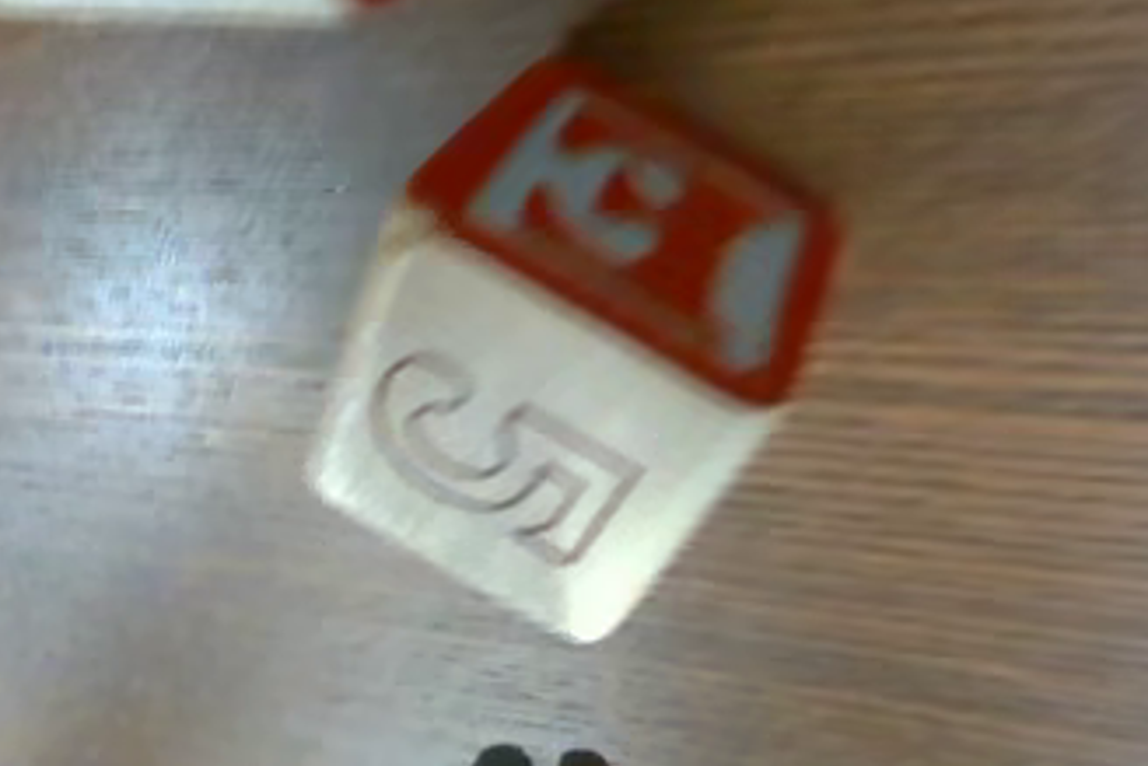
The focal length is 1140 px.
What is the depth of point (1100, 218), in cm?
8.7
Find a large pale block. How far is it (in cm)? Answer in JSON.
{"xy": [603, 264], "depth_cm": 7.9}
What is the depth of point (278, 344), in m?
0.130
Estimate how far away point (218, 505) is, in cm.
15.1
